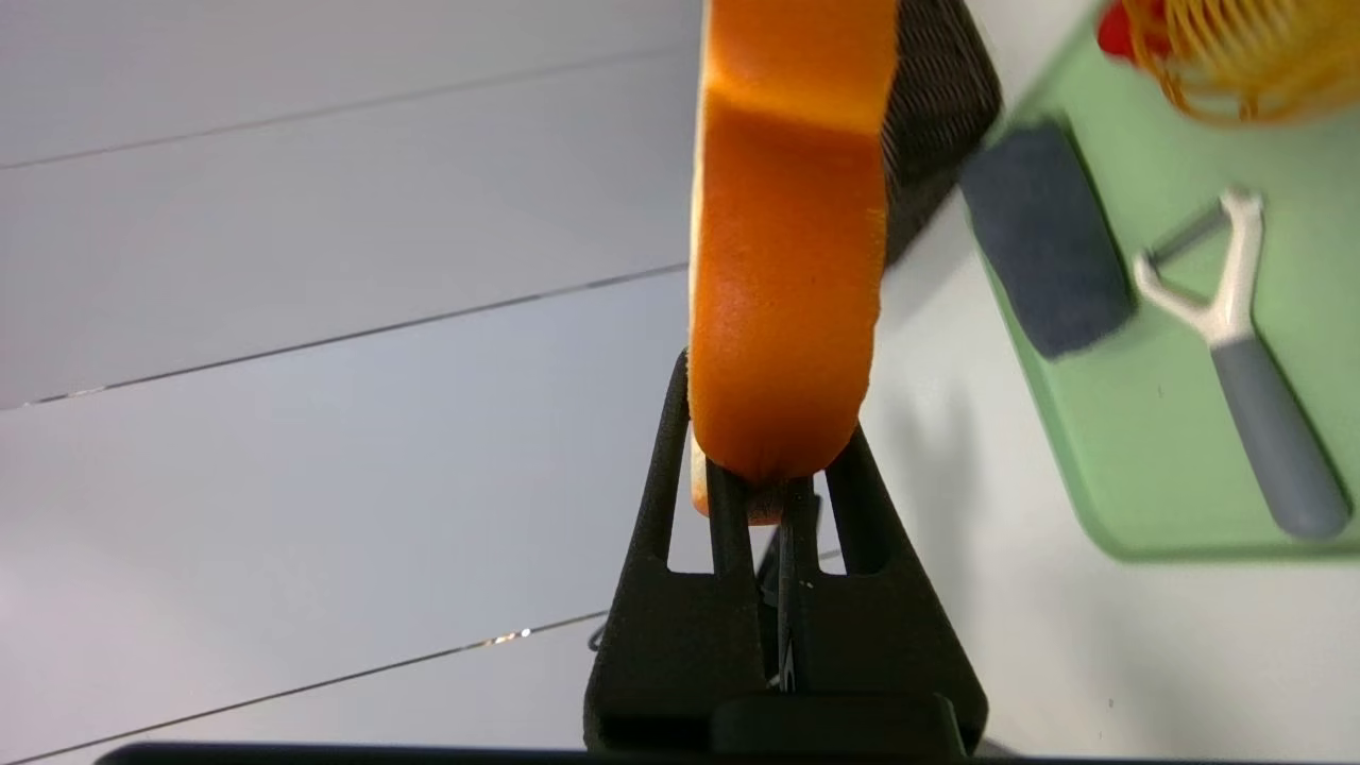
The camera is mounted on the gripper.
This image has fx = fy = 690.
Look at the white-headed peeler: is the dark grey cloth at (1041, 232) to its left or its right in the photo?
Left
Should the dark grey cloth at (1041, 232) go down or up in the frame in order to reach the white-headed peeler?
Down
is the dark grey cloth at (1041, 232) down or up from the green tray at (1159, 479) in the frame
Up
